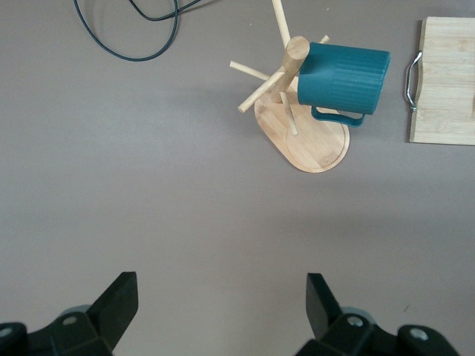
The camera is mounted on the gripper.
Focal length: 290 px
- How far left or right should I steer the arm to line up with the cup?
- right: 13.0 centimetres
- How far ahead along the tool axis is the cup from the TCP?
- about 19.5 centimetres
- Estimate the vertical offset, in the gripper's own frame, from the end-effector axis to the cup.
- up: 16.9 centimetres
